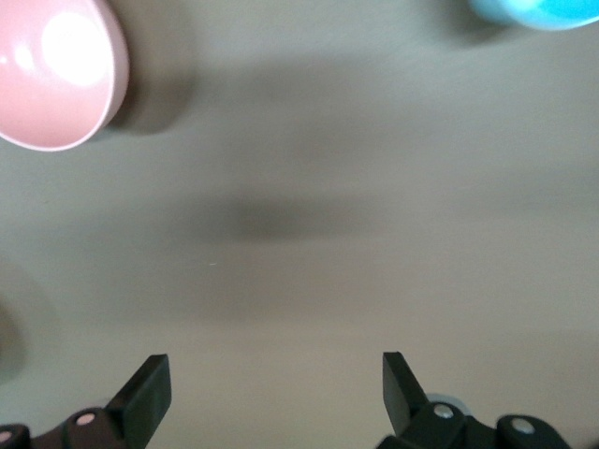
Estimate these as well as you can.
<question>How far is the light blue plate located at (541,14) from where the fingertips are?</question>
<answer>10.1in</answer>
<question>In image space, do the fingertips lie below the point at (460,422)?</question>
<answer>no</answer>
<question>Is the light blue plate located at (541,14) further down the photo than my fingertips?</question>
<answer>no</answer>
